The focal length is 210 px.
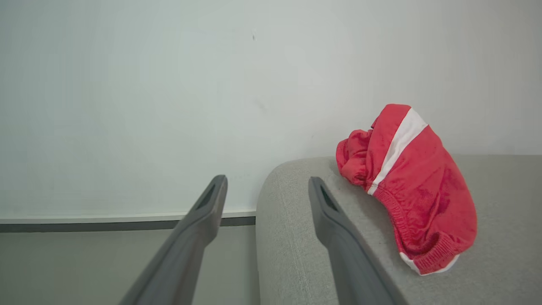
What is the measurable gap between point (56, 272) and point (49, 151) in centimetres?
34.5

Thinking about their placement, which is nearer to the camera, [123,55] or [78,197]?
[123,55]

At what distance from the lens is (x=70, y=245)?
24.67 inches

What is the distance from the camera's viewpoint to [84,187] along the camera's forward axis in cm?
61.7

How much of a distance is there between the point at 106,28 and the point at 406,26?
2.321 ft

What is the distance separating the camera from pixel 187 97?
0.53 meters

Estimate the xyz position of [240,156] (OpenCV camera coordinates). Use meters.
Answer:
(-0.090, -0.033, 0.625)

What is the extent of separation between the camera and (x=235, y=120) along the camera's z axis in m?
0.57

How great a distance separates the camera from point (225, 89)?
1.728 feet

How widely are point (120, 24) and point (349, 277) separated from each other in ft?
2.04

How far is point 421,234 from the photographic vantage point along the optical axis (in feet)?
0.76

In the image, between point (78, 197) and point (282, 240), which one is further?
point (78, 197)

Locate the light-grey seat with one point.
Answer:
(487, 262)

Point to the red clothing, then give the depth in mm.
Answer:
(408,186), 265 mm

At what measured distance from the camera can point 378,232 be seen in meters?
0.27

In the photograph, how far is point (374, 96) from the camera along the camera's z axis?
57.5 centimetres

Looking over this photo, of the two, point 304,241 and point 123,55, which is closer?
point 304,241

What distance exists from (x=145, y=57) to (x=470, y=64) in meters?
0.87

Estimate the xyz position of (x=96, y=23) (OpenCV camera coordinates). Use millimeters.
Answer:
(-382, -318, 429)
